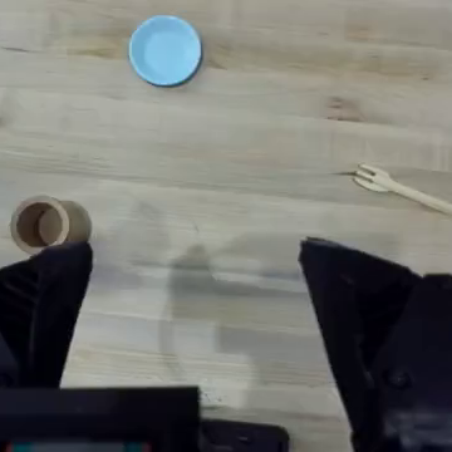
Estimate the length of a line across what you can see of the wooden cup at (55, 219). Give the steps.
Actual size ≈ 7.6 cm
Endpoints: (10, 231), (85, 212)
Size in the image = √((85 - 10)² + (231 - 212)²) = 77 px
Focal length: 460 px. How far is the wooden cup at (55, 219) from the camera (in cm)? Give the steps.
Depth = focal length · actual size / size in the image = 460 · 7.6 / 77 = 45.4 cm
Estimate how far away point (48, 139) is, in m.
0.51
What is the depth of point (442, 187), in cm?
50.2
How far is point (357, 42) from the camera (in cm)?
51.4
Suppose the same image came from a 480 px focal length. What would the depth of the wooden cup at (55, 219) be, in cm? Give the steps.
Depth = focal length · actual size / size in the image = 480 · 7.6 / 77 = 47.4 cm
